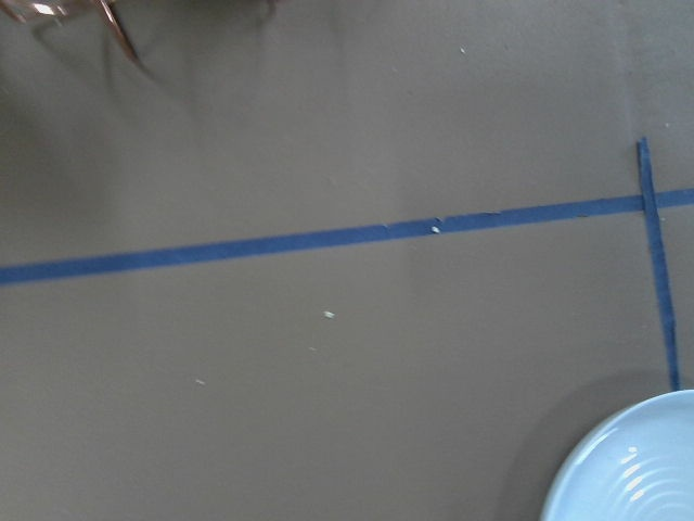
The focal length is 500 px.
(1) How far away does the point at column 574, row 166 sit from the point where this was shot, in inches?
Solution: The point at column 574, row 166 sits about 12 inches away.
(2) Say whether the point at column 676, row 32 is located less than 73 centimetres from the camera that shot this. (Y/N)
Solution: Y
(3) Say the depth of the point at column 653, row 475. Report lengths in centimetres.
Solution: The depth is 30 centimetres.
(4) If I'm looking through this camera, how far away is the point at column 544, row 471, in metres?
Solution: About 0.29 metres.
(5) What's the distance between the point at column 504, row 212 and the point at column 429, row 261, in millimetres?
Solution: Close to 55 millimetres.
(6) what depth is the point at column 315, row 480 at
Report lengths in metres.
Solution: Estimated at 0.27 metres.
